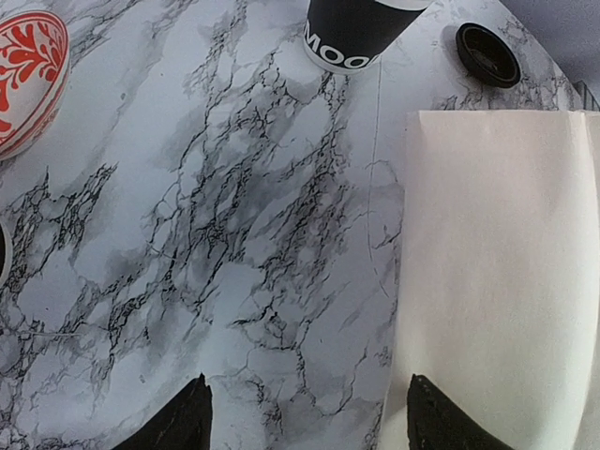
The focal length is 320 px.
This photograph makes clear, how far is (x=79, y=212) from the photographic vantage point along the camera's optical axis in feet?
0.580

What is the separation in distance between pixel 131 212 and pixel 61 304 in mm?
82

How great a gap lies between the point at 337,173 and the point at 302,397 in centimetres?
16.1

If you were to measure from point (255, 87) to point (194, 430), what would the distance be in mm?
221

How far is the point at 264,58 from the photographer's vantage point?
227 millimetres

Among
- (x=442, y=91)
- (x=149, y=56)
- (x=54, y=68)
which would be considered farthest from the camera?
(x=442, y=91)

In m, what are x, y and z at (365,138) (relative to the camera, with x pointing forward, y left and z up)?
(0.238, -0.046, 0.073)

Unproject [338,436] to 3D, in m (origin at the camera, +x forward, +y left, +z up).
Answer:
(0.200, -0.025, -0.152)

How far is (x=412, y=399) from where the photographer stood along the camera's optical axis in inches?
3.46

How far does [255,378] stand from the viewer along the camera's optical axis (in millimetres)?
193

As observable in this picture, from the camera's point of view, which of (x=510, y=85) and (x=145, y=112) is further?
(x=510, y=85)

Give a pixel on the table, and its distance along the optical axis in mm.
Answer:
(234, 206), 205 mm

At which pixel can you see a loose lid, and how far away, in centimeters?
(487, 53), 29.4 centimeters

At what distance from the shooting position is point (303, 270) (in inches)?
8.32

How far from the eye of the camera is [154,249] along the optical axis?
188 mm

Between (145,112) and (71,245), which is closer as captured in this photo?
(71,245)

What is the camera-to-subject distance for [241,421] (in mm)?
186

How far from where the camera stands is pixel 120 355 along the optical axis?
17.2cm

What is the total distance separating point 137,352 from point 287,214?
0.138 m

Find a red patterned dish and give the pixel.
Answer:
(28, 75)
